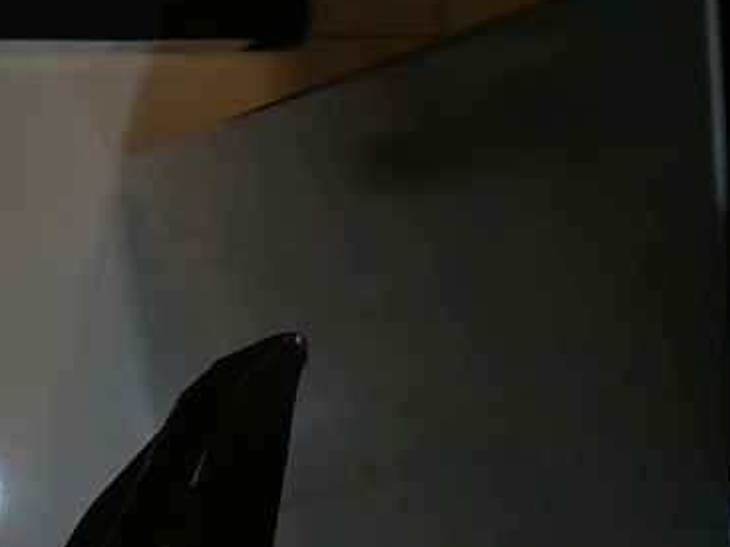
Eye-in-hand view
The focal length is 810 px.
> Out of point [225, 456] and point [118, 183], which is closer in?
Point [225, 456].
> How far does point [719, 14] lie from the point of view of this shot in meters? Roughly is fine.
About 0.12 metres.
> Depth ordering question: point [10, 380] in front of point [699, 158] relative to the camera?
No.
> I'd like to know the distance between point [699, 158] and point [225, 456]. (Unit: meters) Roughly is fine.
About 0.09 metres.
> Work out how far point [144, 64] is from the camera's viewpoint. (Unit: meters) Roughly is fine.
About 0.85 metres.
